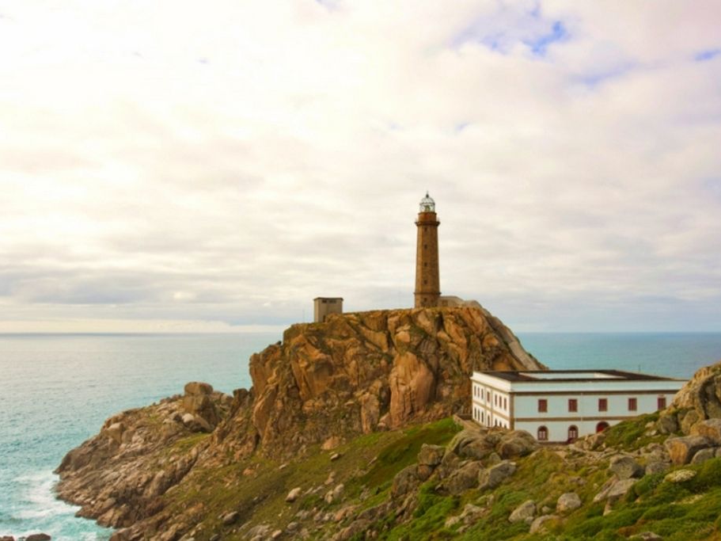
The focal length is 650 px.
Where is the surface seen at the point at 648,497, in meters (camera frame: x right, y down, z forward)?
(12.59, 9.92, 27.83)

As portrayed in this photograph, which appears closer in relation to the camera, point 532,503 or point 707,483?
point 707,483

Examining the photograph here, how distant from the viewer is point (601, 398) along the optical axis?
6369 centimetres

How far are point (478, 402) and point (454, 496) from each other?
32.6m

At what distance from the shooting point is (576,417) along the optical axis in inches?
2503

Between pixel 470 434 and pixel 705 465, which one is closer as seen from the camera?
pixel 705 465

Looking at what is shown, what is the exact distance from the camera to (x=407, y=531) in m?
41.9

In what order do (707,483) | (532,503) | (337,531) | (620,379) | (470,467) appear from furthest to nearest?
(620,379) → (337,531) → (470,467) → (532,503) → (707,483)

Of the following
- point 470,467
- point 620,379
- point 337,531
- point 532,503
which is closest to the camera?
point 532,503

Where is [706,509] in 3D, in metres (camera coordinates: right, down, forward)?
(13.38, 9.25, 24.58)

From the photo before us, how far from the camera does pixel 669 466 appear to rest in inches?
1207

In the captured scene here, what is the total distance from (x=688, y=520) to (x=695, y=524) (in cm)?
79

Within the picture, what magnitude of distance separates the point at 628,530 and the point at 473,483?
61.9ft

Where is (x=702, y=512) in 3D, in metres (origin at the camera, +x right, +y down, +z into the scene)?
(13.20, 9.32, 24.54)

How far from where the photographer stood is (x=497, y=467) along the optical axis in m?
41.7

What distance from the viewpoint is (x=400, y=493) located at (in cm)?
5130

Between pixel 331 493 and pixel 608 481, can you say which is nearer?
pixel 608 481

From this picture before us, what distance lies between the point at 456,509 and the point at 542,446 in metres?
11.9

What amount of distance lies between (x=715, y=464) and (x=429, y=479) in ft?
79.1

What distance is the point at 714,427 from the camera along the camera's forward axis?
32.0 m

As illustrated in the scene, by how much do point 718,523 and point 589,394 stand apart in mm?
41604

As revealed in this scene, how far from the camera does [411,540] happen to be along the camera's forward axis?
130 ft

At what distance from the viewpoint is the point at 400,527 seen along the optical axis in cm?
4481
